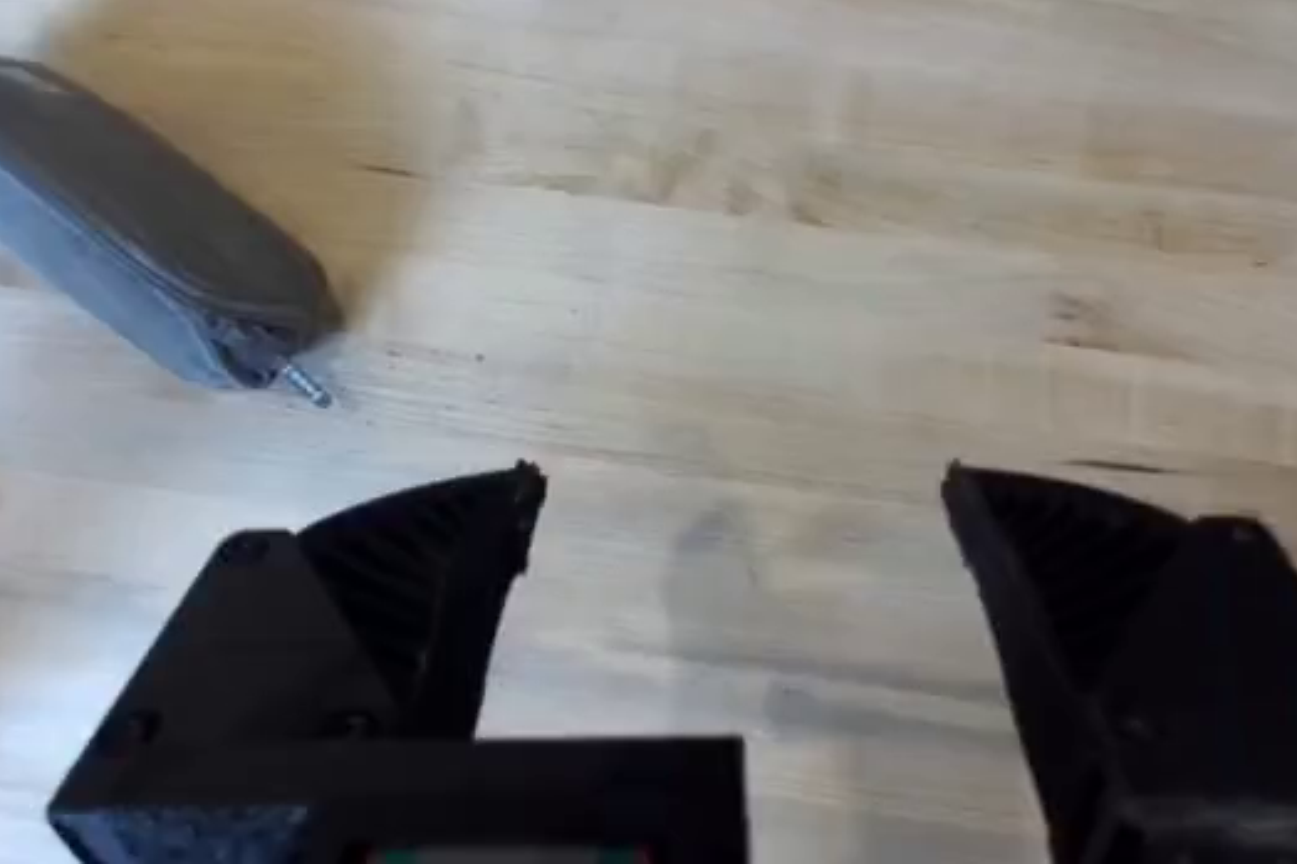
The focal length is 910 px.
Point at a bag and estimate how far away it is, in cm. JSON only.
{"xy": [132, 221], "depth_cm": 38.8}
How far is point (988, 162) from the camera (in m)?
0.474
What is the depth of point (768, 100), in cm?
48.2
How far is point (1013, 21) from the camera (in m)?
0.487
